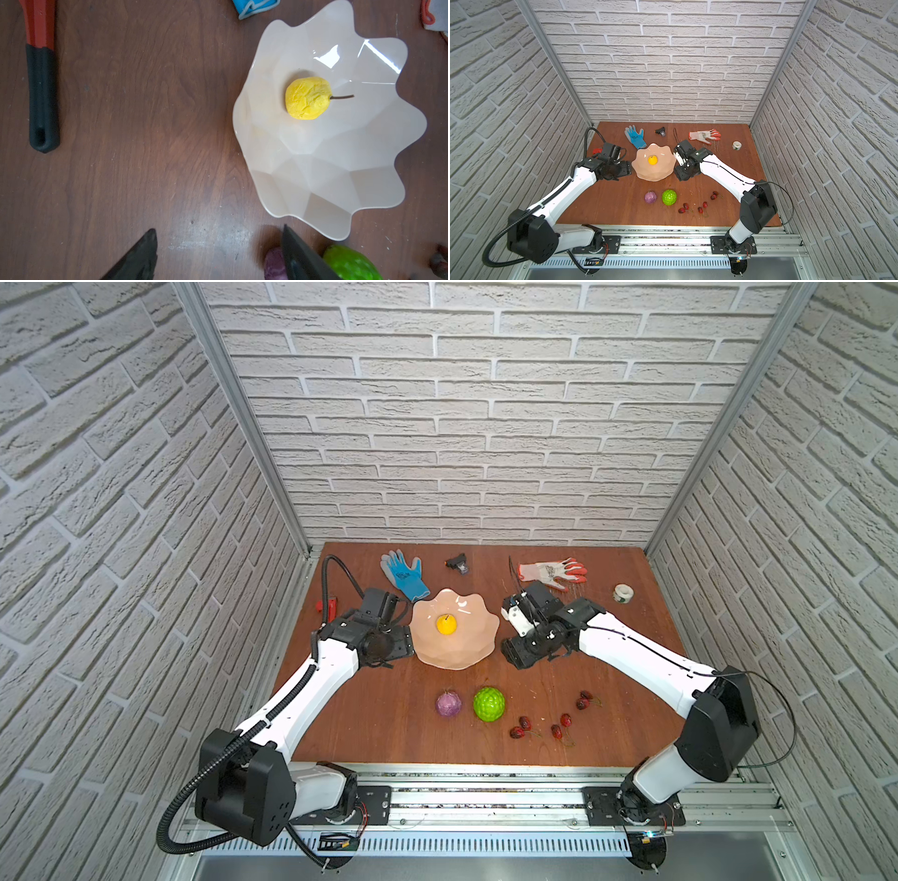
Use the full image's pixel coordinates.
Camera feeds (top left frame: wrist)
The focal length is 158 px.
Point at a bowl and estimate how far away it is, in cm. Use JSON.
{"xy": [327, 174], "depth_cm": 22.9}
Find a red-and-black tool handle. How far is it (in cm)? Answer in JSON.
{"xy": [42, 84], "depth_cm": 17.6}
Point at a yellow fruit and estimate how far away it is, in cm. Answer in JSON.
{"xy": [308, 98], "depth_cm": 20.5}
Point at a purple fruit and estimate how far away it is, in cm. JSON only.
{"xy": [272, 264], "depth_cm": 21.0}
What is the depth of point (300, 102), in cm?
20.9
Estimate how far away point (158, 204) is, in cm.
21.1
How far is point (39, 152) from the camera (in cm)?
18.6
